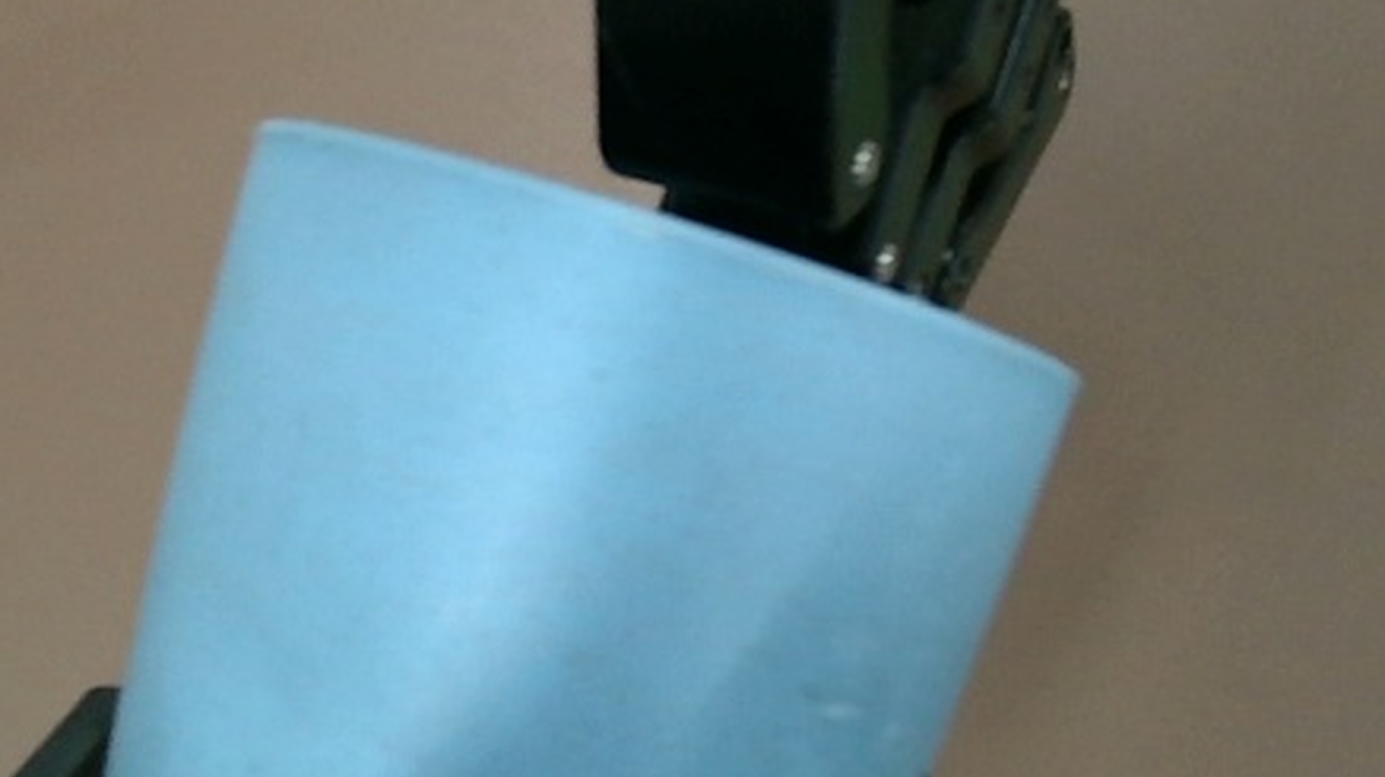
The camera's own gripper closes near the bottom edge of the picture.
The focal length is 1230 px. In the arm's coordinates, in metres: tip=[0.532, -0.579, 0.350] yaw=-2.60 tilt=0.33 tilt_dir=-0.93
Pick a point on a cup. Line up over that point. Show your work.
Cup: pixel (553, 645)
Spot straight below the gripper: (484, 773)
Gap right in the image ≈ 0.014 m
Gap up in the image ≈ 0.018 m
Image right, in the arm's axes = (cos(yaw), sin(yaw)) = (cos(-2.60), sin(-2.60)) = (-0.857, -0.516)
Image up, in the arm's axes = (-sin(yaw), cos(yaw)) = (0.516, -0.857)
Move = gap right × image right + gap up × image up = 0.014 × (-0.857, -0.516) + 0.018 × (0.516, -0.857) = (-0.003, -0.023) m
Goal = tip + move = (0.532, -0.579) + (-0.003, -0.023) = (0.529, -0.602) m
Distance to move = √((-0.003)² + (-0.023)²) = 0.023 m
Lined up before the move (within 0.02 m)? 0.023 ≥ 0.02, so no
